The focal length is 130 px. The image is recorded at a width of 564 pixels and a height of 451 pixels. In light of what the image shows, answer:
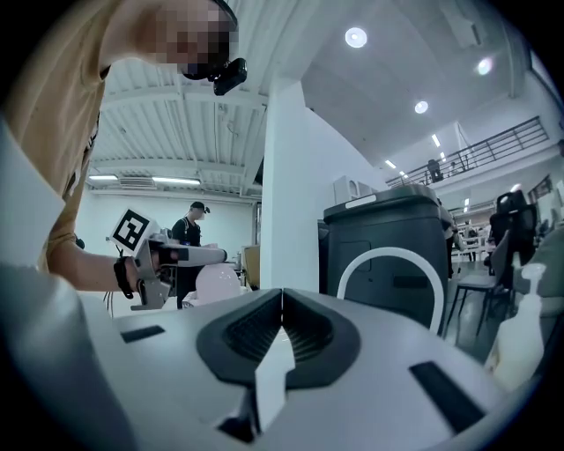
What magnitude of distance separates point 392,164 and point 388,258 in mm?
5837

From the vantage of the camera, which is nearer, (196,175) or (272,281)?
(272,281)

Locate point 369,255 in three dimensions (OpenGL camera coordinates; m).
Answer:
(0.139, -0.052, -0.189)

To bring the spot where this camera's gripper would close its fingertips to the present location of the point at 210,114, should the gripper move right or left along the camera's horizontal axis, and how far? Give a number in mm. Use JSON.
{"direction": "left", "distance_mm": 930}

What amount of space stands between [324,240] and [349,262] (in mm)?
292

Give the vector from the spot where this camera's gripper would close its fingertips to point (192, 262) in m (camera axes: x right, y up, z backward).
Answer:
(-0.137, -0.010, -0.078)

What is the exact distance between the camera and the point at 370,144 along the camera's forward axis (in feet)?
12.678

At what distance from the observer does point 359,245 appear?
1.589 feet

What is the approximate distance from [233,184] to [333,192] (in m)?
2.377

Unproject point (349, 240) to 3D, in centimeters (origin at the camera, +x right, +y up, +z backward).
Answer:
(28.0, -7.4, -52.7)

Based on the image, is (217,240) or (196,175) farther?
(217,240)

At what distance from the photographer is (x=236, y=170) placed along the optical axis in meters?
2.408

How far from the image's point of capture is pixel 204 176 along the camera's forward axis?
265.1 centimetres

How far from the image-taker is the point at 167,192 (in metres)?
2.772

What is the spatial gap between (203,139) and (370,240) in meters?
2.428

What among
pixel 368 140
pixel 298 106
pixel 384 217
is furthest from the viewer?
pixel 368 140

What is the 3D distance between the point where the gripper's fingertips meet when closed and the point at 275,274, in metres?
0.424

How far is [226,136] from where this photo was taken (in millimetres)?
1706

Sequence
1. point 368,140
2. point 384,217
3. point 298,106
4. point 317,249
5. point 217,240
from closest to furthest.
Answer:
1. point 384,217
2. point 317,249
3. point 298,106
4. point 217,240
5. point 368,140

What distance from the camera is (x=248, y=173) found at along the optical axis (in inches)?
93.34

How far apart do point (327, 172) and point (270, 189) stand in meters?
1.469

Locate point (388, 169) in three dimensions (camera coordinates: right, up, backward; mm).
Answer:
(4116, 2107, -4239)

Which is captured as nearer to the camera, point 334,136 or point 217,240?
point 334,136

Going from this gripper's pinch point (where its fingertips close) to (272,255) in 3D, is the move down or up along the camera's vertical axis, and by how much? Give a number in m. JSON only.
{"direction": "down", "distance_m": 0.071}

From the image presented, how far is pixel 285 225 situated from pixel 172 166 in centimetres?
281.5

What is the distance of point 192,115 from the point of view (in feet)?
4.118

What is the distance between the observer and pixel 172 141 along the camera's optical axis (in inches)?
63.54
